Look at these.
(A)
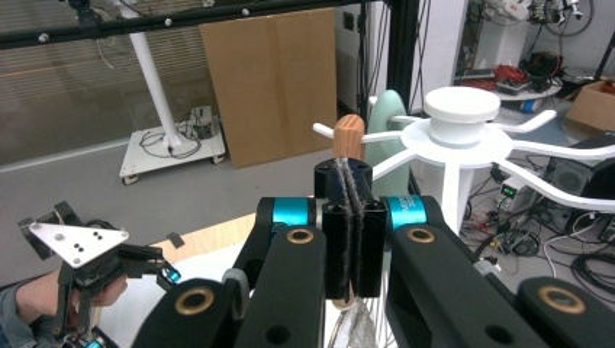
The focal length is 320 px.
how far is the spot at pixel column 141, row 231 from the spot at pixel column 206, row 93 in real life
about 123 cm
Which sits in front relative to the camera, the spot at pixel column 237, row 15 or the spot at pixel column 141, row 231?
the spot at pixel column 237, row 15
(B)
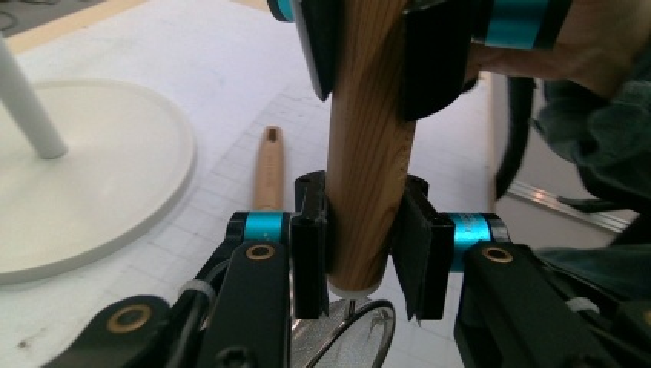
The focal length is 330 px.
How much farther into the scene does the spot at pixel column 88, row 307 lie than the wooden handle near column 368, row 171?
about 12 cm
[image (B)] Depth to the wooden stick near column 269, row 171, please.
about 27 cm
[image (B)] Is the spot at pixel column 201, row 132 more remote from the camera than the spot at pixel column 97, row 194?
yes
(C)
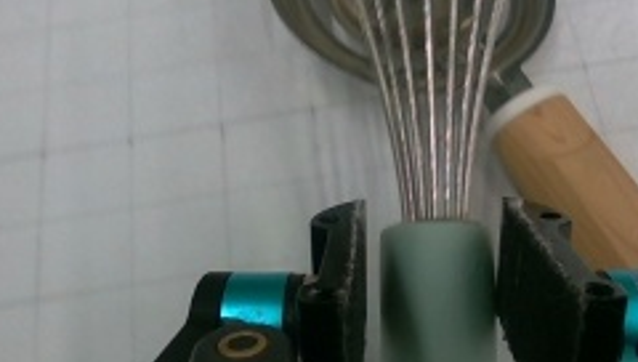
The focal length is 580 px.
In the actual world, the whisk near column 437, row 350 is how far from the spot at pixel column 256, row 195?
about 7 cm
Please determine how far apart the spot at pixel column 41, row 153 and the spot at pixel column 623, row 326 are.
about 15 cm
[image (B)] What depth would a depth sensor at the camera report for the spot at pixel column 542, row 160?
about 142 cm
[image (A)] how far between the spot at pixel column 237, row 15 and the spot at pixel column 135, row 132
about 182 cm
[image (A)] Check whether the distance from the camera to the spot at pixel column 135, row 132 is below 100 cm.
no
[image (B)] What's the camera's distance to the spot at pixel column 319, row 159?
about 32 cm
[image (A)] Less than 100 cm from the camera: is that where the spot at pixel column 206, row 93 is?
no
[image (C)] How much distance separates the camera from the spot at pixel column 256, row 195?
about 15 cm
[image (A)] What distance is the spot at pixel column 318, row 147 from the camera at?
about 219 cm
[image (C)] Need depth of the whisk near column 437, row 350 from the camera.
about 8 cm
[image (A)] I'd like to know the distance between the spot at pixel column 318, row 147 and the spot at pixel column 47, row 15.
about 188 cm
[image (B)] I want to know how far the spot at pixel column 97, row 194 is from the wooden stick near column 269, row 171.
about 12 cm
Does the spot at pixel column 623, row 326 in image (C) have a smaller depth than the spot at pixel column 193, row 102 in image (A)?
yes
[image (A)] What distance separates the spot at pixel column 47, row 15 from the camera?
about 193 cm
